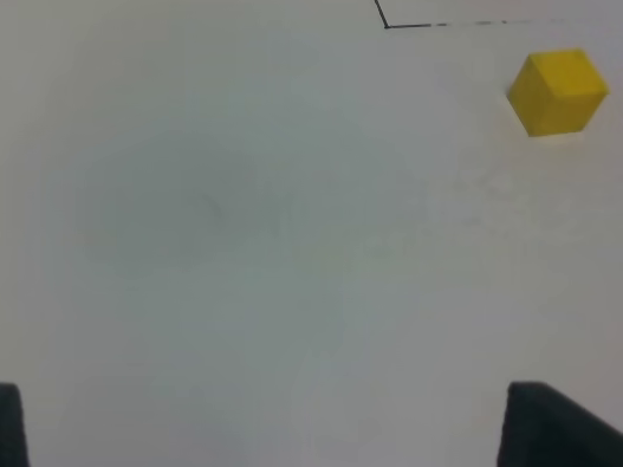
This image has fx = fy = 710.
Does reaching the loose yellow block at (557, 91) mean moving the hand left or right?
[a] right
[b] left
a
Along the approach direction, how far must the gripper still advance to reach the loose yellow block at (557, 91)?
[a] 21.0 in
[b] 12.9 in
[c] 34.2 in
b
